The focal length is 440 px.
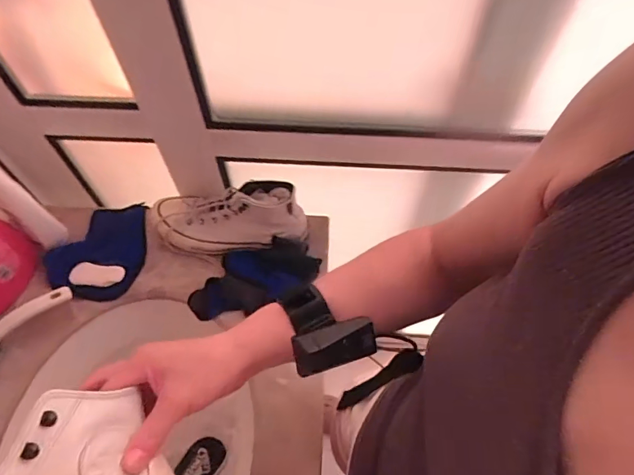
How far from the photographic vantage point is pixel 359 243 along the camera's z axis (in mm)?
807

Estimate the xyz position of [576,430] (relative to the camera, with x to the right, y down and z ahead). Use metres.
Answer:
(0.121, 0.090, 0.206)

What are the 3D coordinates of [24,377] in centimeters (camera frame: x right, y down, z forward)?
(-43.1, 20.7, 65.2)

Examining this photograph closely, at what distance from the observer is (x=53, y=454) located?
0.992 feet

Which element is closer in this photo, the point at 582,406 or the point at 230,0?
the point at 582,406

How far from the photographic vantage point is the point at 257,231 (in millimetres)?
687

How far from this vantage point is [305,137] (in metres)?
0.64

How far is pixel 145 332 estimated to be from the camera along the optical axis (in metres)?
0.69

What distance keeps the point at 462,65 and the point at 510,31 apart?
0.06 m

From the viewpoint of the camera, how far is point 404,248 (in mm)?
417

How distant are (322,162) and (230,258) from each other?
0.21 meters

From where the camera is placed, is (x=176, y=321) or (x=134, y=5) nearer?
(x=134, y=5)

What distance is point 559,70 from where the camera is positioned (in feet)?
1.69

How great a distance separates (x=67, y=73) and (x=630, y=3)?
0.71 meters

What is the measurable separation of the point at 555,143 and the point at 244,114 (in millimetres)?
432

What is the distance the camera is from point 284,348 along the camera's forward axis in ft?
1.24

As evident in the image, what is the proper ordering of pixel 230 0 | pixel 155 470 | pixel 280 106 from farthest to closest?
pixel 280 106
pixel 230 0
pixel 155 470

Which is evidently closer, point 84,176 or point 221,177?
point 221,177

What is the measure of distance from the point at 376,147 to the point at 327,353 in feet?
1.25

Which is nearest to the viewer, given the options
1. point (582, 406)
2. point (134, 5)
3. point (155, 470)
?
point (582, 406)

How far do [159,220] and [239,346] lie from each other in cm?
40.5

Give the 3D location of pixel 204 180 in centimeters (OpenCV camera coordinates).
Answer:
(-18.5, -9.4, 72.6)

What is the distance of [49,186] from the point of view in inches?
31.60
